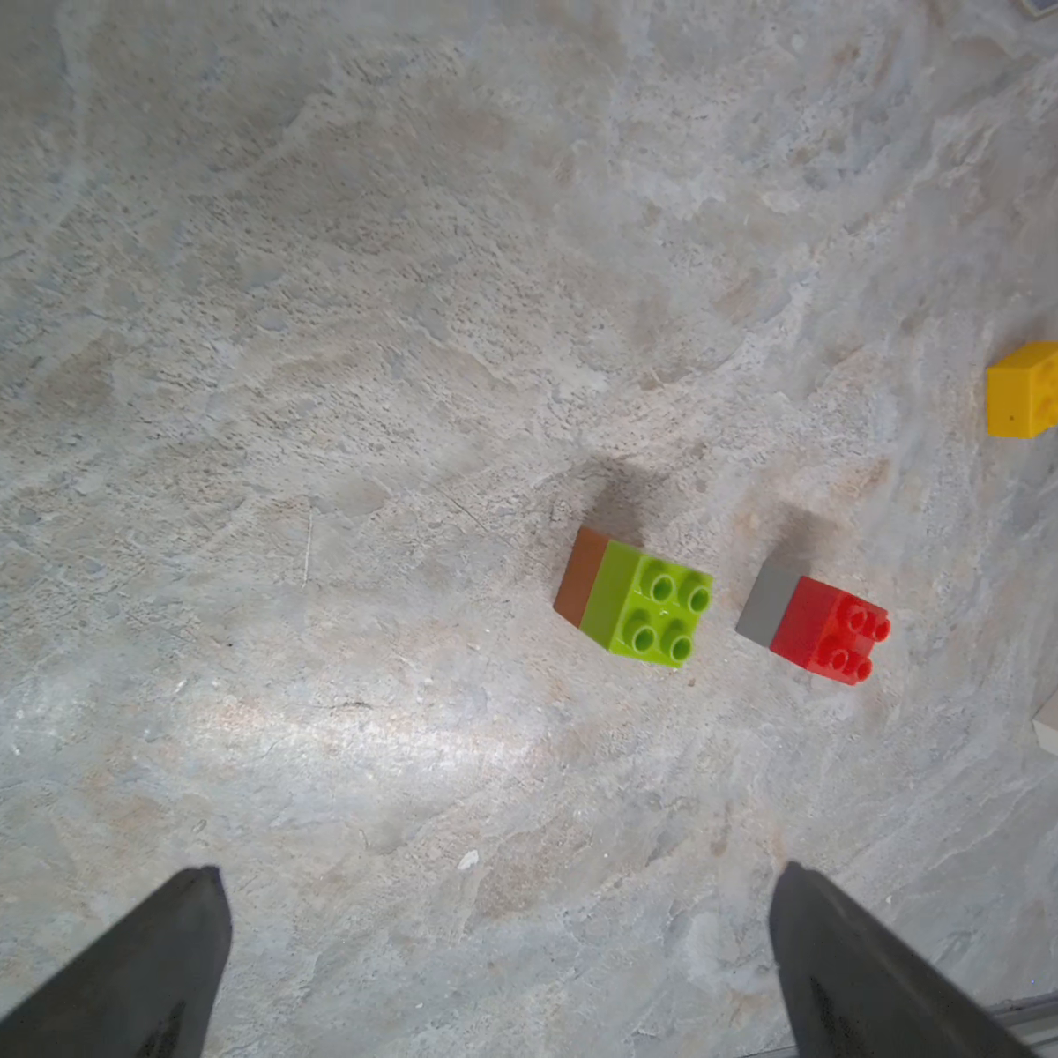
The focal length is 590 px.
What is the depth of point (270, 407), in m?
0.162
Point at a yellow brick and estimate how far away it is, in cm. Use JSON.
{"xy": [1032, 380], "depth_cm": 25.8}
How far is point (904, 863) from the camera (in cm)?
36.0
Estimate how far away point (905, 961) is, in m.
0.069
